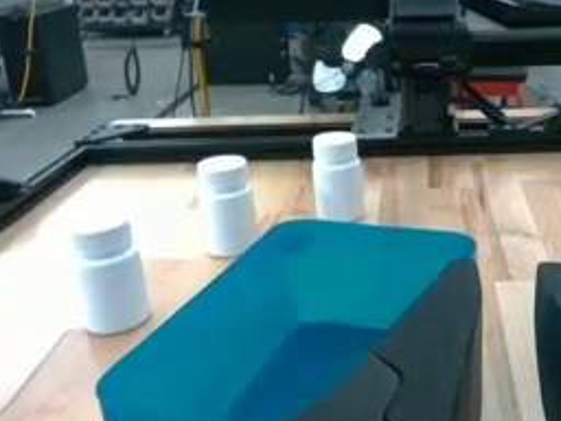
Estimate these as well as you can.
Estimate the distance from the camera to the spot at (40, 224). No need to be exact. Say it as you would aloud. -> Sixty-nine centimetres
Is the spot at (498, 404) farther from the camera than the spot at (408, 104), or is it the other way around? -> The spot at (408, 104)
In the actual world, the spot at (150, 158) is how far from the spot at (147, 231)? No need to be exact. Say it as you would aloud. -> Nineteen centimetres
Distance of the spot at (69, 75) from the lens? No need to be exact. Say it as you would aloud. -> Four hundred seven centimetres
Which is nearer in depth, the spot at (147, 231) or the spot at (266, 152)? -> The spot at (147, 231)
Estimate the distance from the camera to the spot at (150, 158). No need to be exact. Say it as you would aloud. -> Eighty-three centimetres
